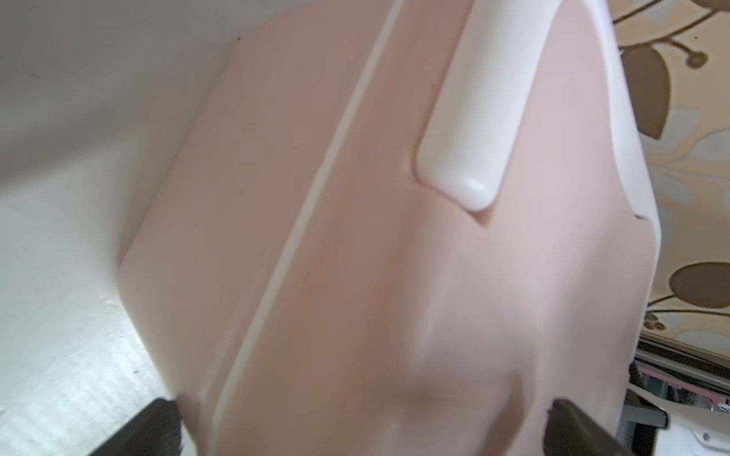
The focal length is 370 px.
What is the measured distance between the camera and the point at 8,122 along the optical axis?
0.132m

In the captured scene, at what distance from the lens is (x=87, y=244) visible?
155 millimetres

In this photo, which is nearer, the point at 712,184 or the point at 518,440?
the point at 518,440

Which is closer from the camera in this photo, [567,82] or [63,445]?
[567,82]

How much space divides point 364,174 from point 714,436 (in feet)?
1.244

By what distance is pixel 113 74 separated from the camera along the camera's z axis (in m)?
0.151

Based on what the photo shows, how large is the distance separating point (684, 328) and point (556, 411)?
654mm

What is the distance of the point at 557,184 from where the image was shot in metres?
0.119

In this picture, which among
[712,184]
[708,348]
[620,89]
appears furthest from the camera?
[708,348]

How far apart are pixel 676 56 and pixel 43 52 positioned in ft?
1.790

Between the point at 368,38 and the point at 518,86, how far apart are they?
0.136ft

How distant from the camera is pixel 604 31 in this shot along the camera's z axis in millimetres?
117

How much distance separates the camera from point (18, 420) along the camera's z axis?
0.496 ft

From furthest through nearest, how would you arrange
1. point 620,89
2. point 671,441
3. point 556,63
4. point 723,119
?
point 723,119
point 671,441
point 620,89
point 556,63

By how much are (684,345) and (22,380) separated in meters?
0.773

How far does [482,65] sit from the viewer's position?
0.266 ft

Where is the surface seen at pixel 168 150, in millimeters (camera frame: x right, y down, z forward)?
(-91, -34, 169)

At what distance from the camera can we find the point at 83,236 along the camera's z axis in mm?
154

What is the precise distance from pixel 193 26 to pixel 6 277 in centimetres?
12.2

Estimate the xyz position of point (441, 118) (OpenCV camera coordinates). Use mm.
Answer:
(17, -23, 81)

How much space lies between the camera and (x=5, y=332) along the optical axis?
14.3cm

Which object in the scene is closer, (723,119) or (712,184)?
(723,119)

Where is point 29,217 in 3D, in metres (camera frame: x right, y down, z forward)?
(-0.129, -0.004, 0.141)
